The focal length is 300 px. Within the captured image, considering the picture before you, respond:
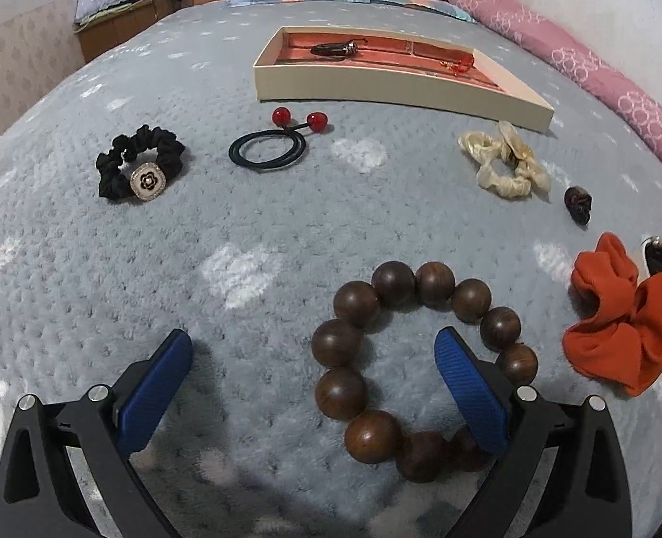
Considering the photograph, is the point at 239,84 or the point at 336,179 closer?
the point at 336,179

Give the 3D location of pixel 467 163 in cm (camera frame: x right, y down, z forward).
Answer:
(10.6, -7.8, 20.0)

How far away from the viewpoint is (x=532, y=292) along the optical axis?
13.6cm

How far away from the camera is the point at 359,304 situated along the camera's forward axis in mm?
115

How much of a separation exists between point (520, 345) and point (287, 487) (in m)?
0.104

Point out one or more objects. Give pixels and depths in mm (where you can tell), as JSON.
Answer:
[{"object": "cream scrunchie", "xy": [503, 168], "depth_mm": 202}, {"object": "cream tray", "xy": [387, 92], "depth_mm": 236}, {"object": "black scrunchie", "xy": [141, 168], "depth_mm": 151}, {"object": "orange scrunchie", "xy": [618, 321]}]

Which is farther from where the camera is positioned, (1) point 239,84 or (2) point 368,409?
(1) point 239,84

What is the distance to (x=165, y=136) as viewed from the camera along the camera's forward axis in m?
0.170

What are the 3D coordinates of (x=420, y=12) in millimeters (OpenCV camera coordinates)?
(445, -1166, 935)

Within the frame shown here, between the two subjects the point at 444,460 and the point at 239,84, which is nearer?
the point at 444,460

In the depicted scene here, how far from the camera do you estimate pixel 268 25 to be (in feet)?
1.710

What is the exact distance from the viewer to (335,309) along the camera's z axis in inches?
4.65

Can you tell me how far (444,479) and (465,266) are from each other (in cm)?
10.4

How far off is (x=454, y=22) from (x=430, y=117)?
1213mm

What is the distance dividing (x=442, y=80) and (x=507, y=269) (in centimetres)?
18.8

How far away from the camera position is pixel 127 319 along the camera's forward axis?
0.364 ft

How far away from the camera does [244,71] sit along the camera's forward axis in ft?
0.950

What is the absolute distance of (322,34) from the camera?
35.6cm
